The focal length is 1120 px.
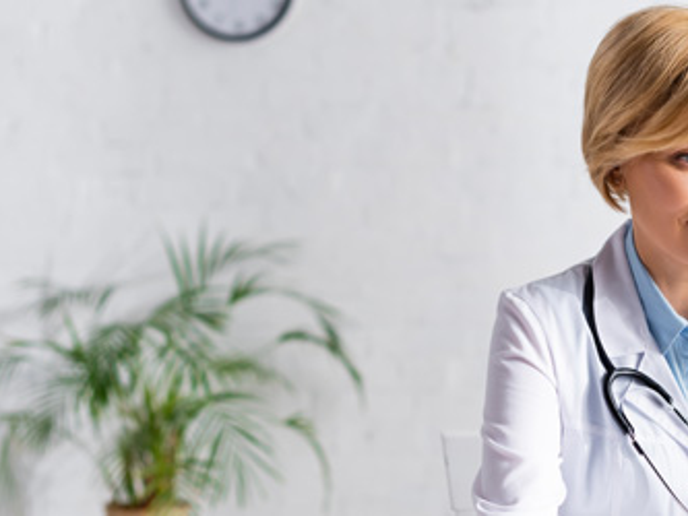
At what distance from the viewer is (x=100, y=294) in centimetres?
267

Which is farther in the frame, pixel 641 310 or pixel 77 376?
pixel 77 376

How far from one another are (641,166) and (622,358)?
190 millimetres

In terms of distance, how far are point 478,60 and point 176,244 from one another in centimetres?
81

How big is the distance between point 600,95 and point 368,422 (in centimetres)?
172

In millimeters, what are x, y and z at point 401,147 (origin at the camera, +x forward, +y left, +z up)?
(2569, -133, 254)

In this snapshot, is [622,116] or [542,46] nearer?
[622,116]

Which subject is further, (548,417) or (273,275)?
(273,275)

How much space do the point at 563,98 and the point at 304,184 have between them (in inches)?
24.6

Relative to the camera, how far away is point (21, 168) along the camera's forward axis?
2.69 m

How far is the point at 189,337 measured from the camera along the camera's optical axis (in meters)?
2.63

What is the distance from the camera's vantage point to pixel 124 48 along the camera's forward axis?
105 inches

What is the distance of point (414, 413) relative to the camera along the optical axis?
260 centimetres

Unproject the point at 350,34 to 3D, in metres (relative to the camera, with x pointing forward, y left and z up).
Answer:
(2.59, -0.02, 0.52)

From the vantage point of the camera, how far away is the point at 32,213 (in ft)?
8.83

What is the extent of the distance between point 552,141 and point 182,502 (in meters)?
1.14

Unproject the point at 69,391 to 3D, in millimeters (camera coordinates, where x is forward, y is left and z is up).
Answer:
(2645, 624, -305)

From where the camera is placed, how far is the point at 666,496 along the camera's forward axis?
100 cm

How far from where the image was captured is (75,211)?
2.67 meters

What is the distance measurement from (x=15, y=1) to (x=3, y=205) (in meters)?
0.47

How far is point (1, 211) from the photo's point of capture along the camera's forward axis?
8.86 feet
